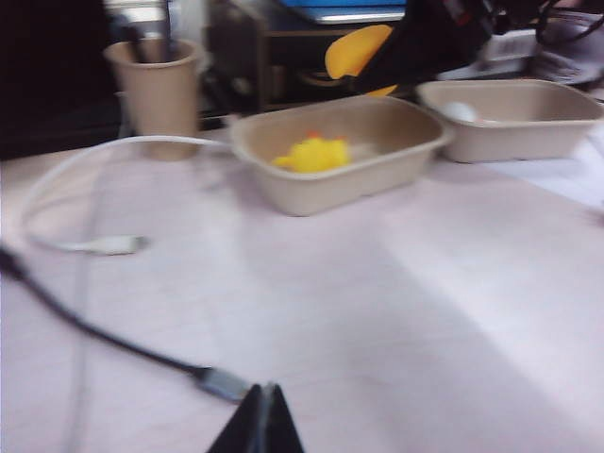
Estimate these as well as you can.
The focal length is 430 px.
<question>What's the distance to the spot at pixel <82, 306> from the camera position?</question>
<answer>about 0.26 meters</answer>
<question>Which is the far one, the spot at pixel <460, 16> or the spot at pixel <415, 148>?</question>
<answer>the spot at pixel <415, 148></answer>
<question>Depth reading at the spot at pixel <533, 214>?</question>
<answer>about 0.36 meters</answer>
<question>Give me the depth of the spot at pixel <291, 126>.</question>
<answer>about 0.39 meters</answer>
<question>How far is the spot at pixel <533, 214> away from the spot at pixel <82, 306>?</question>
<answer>about 0.34 meters</answer>
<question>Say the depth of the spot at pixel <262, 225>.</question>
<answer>about 0.33 meters</answer>
